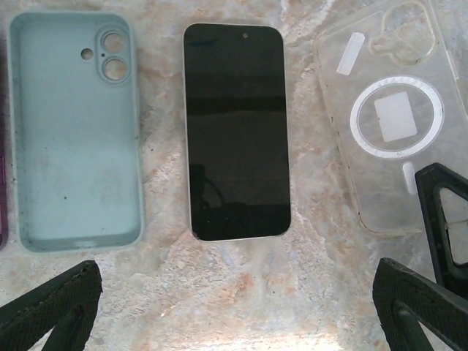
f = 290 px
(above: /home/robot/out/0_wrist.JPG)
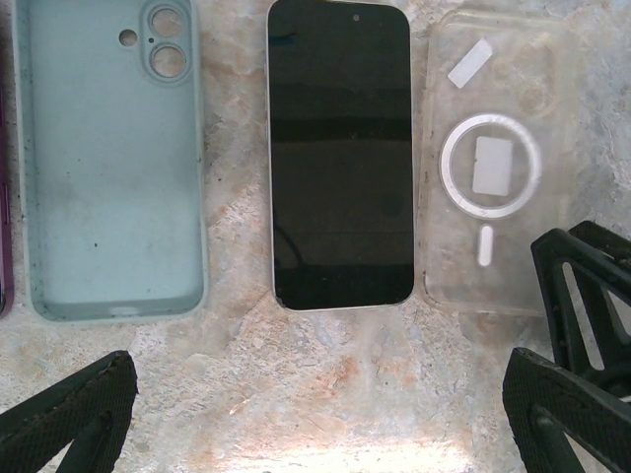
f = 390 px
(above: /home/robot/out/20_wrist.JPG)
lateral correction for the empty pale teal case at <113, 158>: left
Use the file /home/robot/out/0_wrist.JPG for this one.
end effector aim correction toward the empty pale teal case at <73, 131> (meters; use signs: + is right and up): -0.11, +0.01
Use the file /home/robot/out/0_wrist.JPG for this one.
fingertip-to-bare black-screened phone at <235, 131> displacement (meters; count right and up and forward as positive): +0.00, +0.01, +0.12
